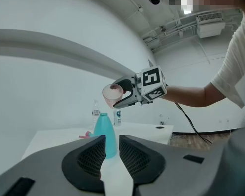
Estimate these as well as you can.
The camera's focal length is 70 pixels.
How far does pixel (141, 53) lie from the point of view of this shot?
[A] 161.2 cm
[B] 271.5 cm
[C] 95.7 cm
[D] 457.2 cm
[A] 161.2 cm
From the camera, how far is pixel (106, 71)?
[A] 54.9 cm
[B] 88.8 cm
[B] 88.8 cm
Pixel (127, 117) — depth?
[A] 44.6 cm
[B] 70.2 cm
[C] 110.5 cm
[C] 110.5 cm
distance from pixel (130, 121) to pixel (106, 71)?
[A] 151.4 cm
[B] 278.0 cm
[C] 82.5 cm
[C] 82.5 cm
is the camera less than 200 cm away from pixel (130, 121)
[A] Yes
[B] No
[A] Yes
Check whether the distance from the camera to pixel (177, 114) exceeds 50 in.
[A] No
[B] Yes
[B] Yes
